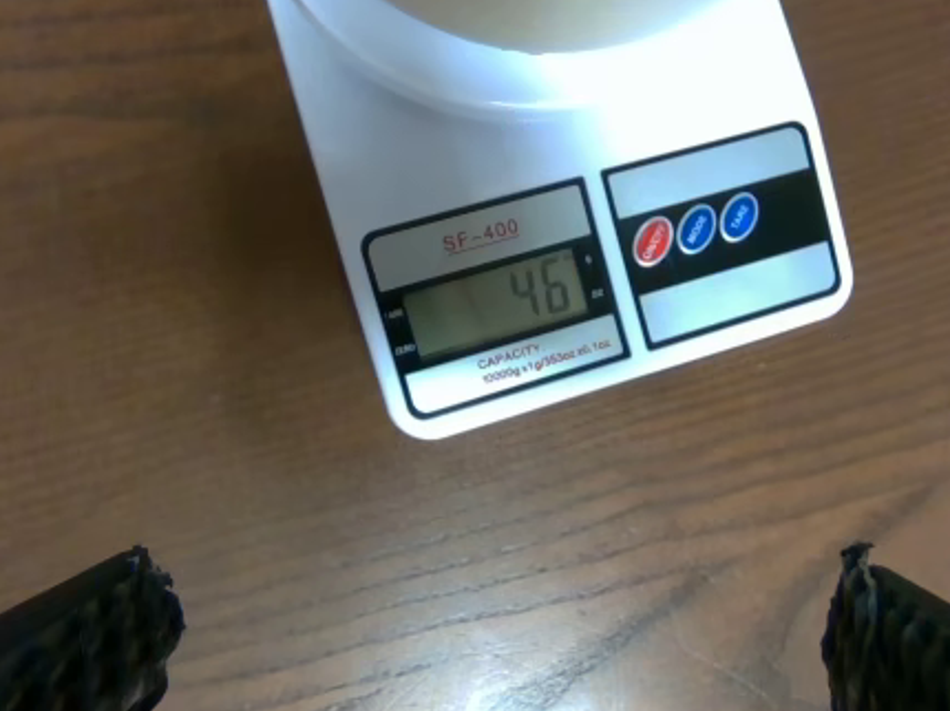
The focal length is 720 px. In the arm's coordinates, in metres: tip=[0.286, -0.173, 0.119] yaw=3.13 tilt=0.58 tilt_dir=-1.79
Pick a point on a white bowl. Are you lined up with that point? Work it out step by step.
White bowl: pixel (513, 7)
Going straight down, the gripper lands at: (445, 508)
Gap right in the image ≈ 0.006 m
Gap up in the image ≈ 0.106 m
Image right, in the arm's axes = (cos(yaw), sin(yaw)) = (cos(3.13), sin(3.13)) = (-1.000, 0.012)
Image up, in the arm's axes = (-sin(yaw), cos(yaw)) = (-0.012, -1.000)
Move = gap right × image right + gap up × image up = 0.006 × (-1.000, 0.012) + 0.106 × (-0.012, -1.000) = (-0.007, -0.106) m
Target = tip + move = (0.286, -0.173) + (-0.007, -0.106) = (0.279, -0.279) m
Length of the move = √((-0.007)² + (-0.106)²) = 0.106 m
Lined up (within 0.02 m)? 0.106 ≥ 0.02, so no
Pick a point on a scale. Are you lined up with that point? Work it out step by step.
Scale: pixel (582, 195)
Going straight down, the gripper lands at: (445, 508)
Gap right in the image ≈ 0.037 m
Gap up in the image ≈ 0.092 m
Image right, in the arm's axes = (cos(yaw), sin(yaw)) = (cos(3.13), sin(3.13)) = (-1.000, 0.012)
Image up, in the arm's axes = (-sin(yaw), cos(yaw)) = (-0.012, -1.000)
Move = gap right × image right + gap up × image up = 0.037 × (-1.000, 0.012) + 0.092 × (-0.012, -1.000) = (-0.038, -0.092) m
Target = tip + move = (0.286, -0.173) + (-0.038, -0.092) = (0.248, -0.265) m
Length of the move = √((-0.038)² + (-0.092)²) = 0.100 m
Lined up (within 0.02 m)? 0.100 ≥ 0.02, so no
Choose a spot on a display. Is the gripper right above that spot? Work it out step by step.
Display: pixel (524, 296)
Going straight down, the gripper lands at: (445, 508)
Gap right in the image ≈ 0.020 m
Gap up in the image ≈ 0.063 m
Image right, in the arm's axes = (cos(yaw), sin(yaw)) = (cos(3.13), sin(3.13)) = (-1.000, 0.012)
Image up, in the arm's axes = (-sin(yaw), cos(yaw)) = (-0.012, -1.000)
Move = gap right × image right + gap up × image up = 0.020 × (-1.000, 0.012) + 0.063 × (-0.012, -1.000) = (-0.021, -0.063) m
Target = tip + move = (0.286, -0.173) + (-0.021, -0.063) = (0.265, -0.236) m
Length of the move = √((-0.021)² + (-0.063)²) = 0.066 m
Lined up (within 0.02 m)? 0.066 ≥ 0.02, so no
